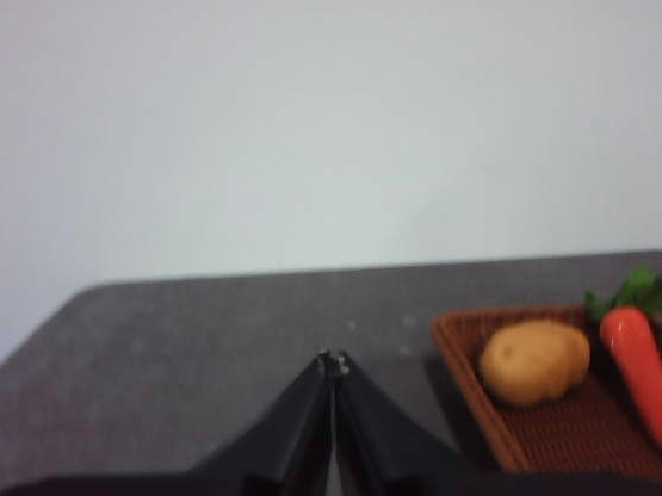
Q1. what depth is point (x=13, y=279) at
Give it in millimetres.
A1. 758

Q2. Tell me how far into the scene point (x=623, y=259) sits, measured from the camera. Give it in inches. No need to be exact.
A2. 31

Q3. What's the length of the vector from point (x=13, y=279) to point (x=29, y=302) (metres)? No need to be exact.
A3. 0.04

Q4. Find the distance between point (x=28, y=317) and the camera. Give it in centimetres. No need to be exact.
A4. 78

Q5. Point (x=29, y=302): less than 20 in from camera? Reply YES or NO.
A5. NO

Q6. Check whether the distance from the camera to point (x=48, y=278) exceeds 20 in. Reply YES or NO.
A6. YES

